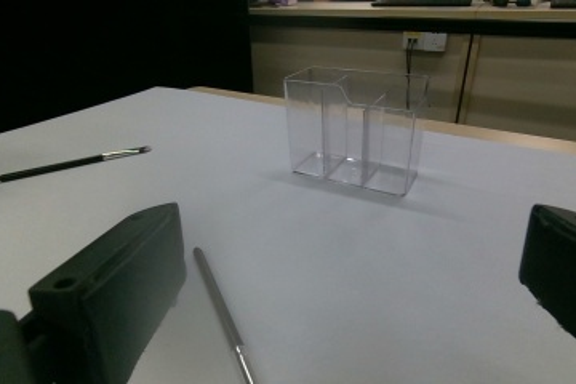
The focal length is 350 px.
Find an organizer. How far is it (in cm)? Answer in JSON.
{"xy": [354, 108], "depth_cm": 30.8}
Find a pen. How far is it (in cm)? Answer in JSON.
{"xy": [114, 156], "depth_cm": 42.2}
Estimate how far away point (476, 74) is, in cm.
137.3
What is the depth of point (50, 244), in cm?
28.6
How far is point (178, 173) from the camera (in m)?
0.38
